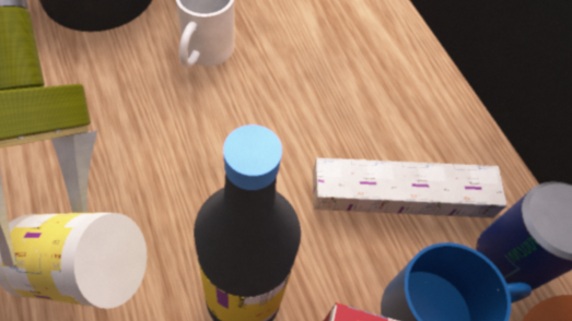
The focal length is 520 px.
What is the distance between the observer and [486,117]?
66.7 centimetres

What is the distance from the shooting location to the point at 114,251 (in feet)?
1.250

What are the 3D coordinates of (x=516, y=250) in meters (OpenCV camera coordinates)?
(0.208, 0.082, 0.504)

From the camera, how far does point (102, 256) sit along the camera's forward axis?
371 mm

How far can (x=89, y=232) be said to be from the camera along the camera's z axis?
0.362m

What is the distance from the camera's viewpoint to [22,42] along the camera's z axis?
38.4 cm

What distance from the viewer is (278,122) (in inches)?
25.07

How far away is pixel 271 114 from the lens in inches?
25.28

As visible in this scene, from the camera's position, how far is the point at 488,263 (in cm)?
48.5

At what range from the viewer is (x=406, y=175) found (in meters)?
0.577

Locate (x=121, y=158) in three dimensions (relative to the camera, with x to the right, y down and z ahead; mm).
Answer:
(-192, -2, 594)

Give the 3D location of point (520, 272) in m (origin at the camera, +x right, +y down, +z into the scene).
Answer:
(0.218, 0.105, 0.520)
